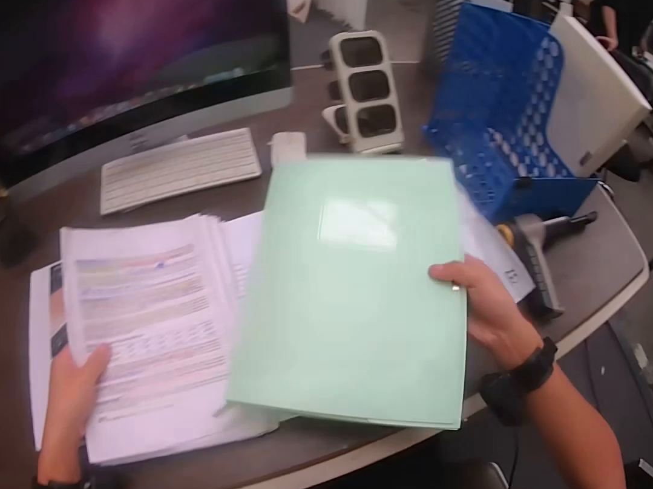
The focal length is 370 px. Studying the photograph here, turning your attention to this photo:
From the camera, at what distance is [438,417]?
32.8cm

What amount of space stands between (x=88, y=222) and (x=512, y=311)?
0.64m

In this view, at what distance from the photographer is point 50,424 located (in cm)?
28.0

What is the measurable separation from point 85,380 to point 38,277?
256 mm

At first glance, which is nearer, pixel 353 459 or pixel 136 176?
pixel 353 459

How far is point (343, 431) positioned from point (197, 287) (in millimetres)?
257

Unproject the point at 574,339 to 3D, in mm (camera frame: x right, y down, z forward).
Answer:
(427, 141, 512)

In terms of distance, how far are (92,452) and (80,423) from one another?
0.118 ft

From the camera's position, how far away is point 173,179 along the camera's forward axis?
1.949ft

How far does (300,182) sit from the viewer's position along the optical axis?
18.89 inches

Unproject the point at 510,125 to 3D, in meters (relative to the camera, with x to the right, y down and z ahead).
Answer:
(0.370, -0.246, 0.651)

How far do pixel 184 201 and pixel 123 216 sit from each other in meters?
0.11

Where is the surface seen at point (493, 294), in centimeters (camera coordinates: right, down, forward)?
(18.0, 4.8, 36.6)

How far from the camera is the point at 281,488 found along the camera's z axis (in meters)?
0.36

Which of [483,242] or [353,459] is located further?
[483,242]

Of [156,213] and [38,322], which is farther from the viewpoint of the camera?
[156,213]

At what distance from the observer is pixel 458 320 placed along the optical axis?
1.218ft

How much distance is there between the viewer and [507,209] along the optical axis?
538 mm

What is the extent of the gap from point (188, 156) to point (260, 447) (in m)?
0.50

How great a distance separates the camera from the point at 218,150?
636mm

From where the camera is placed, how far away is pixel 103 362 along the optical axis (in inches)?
14.25
